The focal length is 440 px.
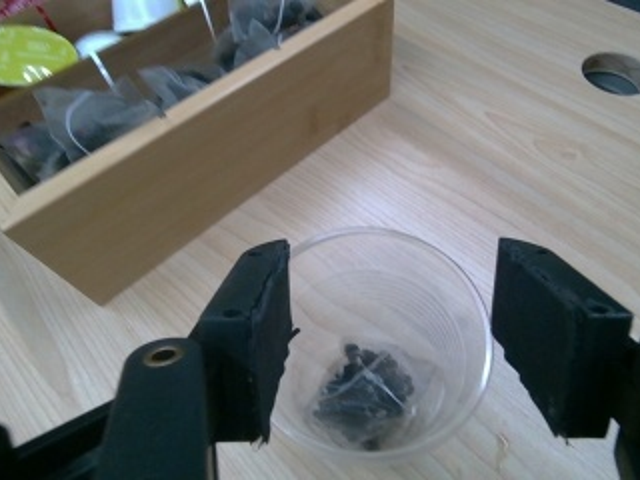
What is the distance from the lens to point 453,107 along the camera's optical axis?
0.30m

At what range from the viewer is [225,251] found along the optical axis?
9.94 inches

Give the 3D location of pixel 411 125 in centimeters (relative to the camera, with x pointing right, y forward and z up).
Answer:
(6.3, 29.3, 7.9)

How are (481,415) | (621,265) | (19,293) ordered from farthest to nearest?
1. (19,293)
2. (621,265)
3. (481,415)

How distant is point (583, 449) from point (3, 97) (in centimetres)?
33.8

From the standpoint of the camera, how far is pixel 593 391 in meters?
0.07

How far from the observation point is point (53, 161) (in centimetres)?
20.7

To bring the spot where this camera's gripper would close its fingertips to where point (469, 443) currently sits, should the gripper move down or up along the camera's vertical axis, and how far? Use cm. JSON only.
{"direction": "down", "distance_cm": 8.4}

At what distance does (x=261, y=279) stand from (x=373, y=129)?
22.9 cm

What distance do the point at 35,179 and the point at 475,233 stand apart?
0.23 m

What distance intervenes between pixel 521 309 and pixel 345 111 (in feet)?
0.73

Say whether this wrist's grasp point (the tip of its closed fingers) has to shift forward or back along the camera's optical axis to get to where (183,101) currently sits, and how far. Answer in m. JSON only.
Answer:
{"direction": "forward", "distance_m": 0.100}

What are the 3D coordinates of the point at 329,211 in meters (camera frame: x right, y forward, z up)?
(0.006, 0.261, 0.017)

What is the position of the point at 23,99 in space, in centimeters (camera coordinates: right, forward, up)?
(-14.7, 22.8, 7.0)

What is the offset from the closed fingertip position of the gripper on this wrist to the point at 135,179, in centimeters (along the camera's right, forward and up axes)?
(-10.2, 9.5, 3.4)

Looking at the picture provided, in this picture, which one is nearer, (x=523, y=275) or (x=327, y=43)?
(x=523, y=275)

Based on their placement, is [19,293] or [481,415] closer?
[481,415]

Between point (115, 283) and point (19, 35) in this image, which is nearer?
point (115, 283)

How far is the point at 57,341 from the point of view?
233 mm

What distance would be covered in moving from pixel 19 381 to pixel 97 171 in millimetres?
116

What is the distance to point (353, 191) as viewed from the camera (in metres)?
0.27

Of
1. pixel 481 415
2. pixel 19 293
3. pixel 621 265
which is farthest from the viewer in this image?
pixel 19 293

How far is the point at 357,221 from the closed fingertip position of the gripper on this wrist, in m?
0.14

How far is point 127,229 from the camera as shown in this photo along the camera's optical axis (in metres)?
0.22

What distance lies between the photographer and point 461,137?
11.15 inches

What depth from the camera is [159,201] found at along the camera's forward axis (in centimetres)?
22.4

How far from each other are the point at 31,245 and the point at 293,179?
140mm
